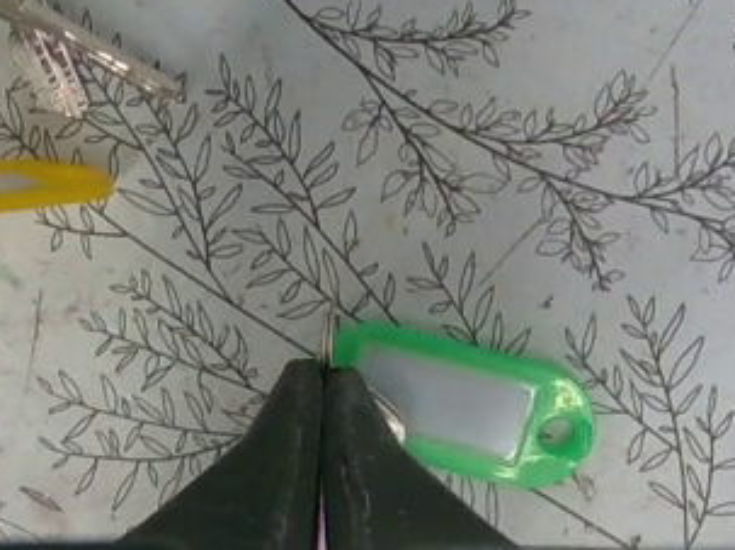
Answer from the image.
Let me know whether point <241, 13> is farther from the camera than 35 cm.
No.
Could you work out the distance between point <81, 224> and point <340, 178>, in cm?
Around 4.3 cm.
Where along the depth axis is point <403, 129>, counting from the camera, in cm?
Around 15.5 cm.
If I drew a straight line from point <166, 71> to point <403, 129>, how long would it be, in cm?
Around 3.9 cm.
